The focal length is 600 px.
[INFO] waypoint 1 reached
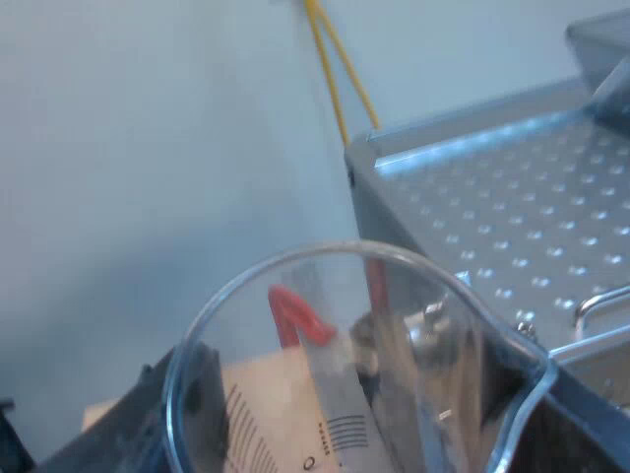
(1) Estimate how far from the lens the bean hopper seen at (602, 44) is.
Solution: 351 mm
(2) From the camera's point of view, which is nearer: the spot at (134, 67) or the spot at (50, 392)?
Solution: the spot at (134, 67)
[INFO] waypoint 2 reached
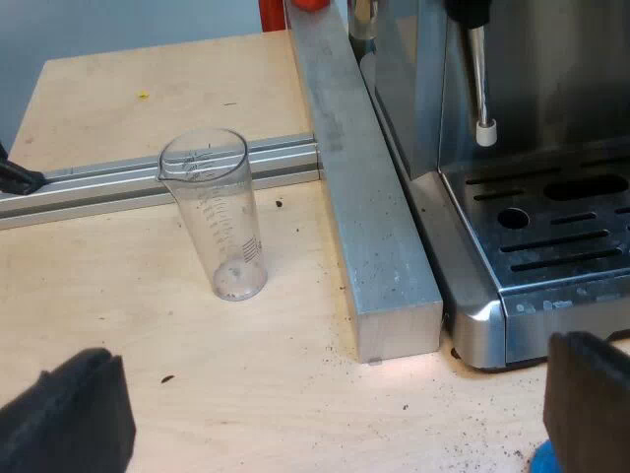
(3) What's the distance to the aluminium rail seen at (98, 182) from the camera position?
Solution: 471 mm
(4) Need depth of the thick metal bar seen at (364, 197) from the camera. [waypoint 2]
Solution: 405 mm
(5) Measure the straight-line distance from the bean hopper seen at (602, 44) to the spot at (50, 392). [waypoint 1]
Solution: 1274 mm
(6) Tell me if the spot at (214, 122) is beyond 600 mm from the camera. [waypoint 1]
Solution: yes
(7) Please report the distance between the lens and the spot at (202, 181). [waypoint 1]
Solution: 1144 mm
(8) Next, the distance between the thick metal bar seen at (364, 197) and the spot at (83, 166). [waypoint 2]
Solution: 276 mm
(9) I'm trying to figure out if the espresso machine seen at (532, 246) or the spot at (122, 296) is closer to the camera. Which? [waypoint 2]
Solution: the espresso machine seen at (532, 246)
